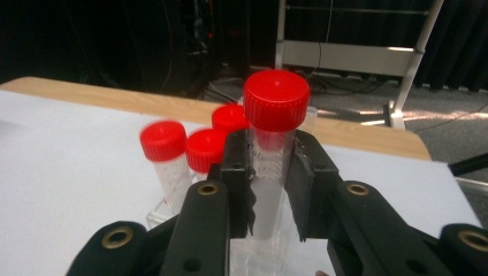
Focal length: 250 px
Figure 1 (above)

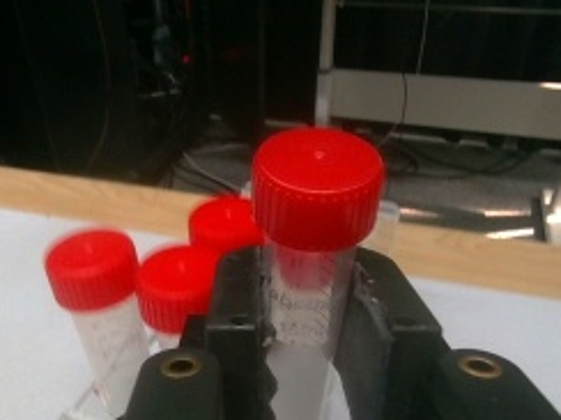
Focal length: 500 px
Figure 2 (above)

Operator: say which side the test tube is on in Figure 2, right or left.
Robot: left
